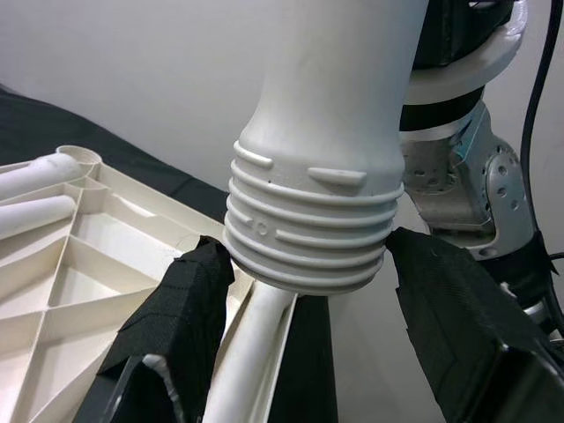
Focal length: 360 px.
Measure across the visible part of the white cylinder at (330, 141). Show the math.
Actual span ≈ 4.1 cm
Edges: (243, 130), (399, 151)
Apparent span = √((399 − 243)² + (151 − 130)²) = 157 px
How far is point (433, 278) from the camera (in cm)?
8.0
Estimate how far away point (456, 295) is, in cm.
7.1
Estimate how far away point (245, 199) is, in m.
0.089
